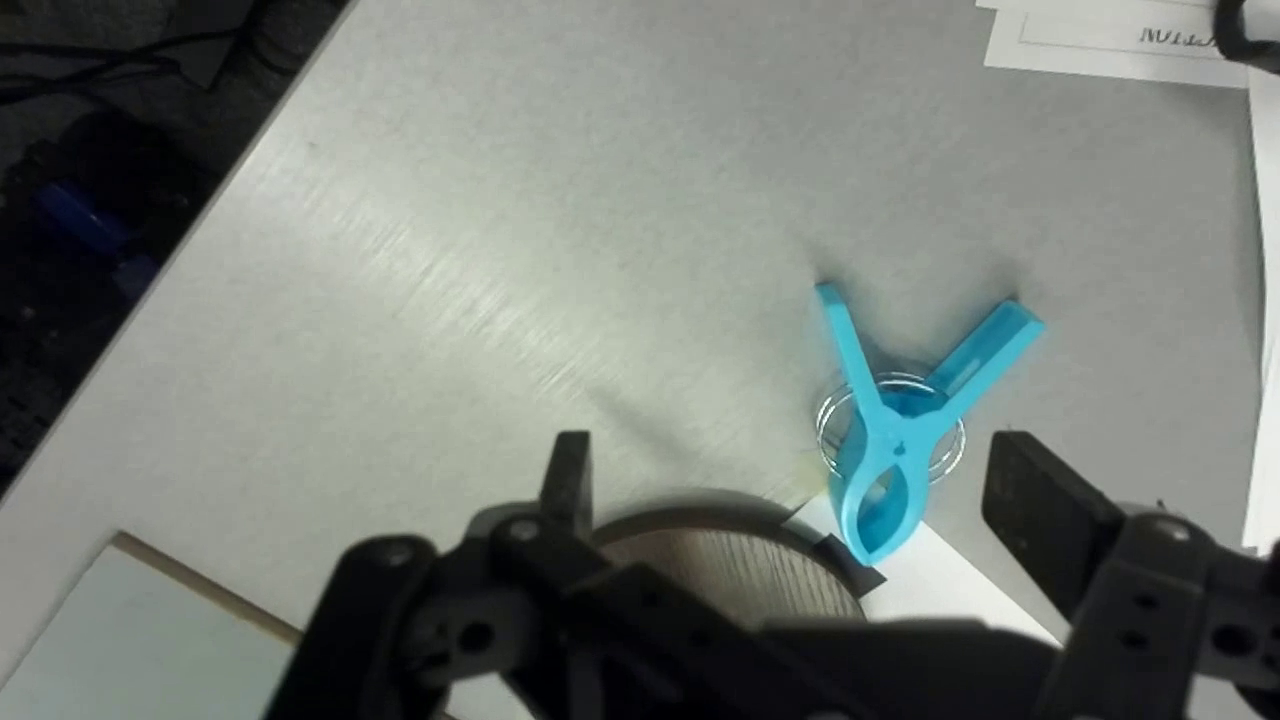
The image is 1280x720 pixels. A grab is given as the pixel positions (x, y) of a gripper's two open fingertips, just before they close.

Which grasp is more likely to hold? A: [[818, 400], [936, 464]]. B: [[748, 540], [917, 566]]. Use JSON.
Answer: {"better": "A", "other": "slips"}

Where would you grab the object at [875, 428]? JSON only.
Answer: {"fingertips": [[775, 433], [988, 424]]}

